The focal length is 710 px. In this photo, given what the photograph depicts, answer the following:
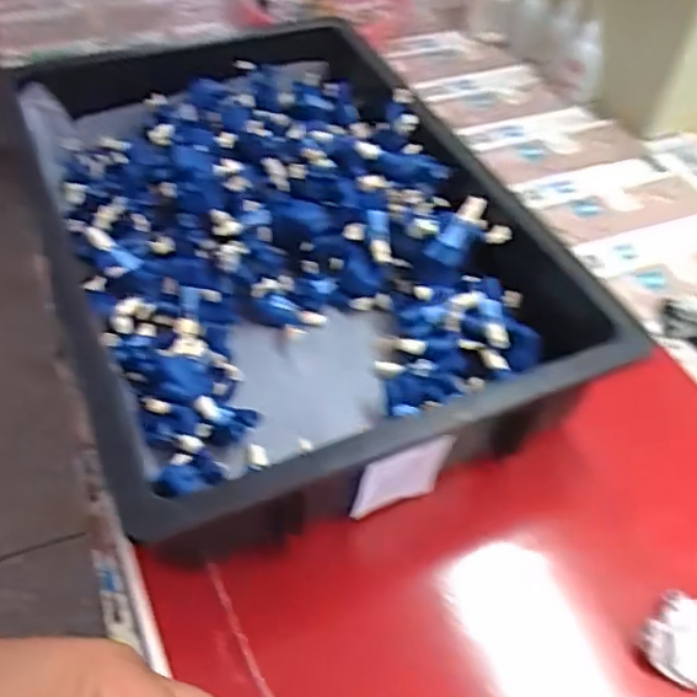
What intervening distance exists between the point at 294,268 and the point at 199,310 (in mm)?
82

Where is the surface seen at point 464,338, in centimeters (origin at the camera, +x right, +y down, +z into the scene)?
(8.0, -0.7, 49.0)

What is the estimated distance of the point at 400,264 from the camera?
538 mm

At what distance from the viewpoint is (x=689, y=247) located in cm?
62.5

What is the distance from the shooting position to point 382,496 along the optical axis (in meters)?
0.414

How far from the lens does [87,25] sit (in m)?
0.882

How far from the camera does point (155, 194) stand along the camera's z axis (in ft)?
1.746

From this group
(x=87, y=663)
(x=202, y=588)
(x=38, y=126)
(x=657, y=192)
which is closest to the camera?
(x=87, y=663)

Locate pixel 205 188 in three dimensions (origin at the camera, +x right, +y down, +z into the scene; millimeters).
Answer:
(-106, -118, 527)

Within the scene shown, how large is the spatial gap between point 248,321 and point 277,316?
22 mm

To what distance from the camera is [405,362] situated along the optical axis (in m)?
0.494

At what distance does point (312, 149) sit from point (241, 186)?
2.68 inches

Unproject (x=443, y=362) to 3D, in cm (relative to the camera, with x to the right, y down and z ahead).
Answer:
(6.5, 0.9, 48.8)

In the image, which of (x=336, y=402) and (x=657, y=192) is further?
(x=657, y=192)

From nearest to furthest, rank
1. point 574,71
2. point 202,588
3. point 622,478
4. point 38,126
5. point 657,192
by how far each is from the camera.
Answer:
1. point 202,588
2. point 622,478
3. point 38,126
4. point 657,192
5. point 574,71

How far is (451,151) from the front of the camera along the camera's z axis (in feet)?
1.807

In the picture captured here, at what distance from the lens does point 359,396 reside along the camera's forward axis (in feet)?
1.687

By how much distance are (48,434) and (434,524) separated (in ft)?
3.527

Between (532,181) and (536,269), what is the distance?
9.62 inches

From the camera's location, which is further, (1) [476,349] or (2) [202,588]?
(1) [476,349]

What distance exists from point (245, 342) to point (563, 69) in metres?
0.515

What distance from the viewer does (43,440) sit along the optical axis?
1.344 metres

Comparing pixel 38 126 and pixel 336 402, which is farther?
pixel 38 126
